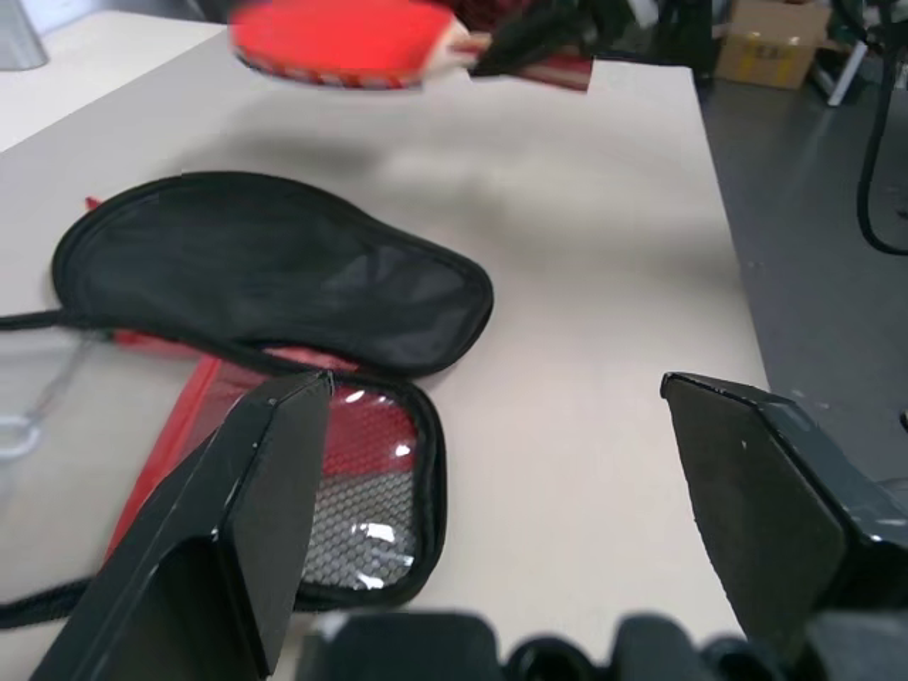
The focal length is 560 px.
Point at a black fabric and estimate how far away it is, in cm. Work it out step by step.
Pixel: (247, 258)
Edge pixels: (72, 229), (491, 303)
Size in the image = √((491 − 72)² + (303 − 229)²) = 425 px
Real size ≈ 27.4 cm
Depth = focal length × real size / size in the image = 560 × 27.4 / 425 = 36.1 cm
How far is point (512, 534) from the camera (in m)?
0.235
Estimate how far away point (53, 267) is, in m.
0.334
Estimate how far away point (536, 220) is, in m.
0.418
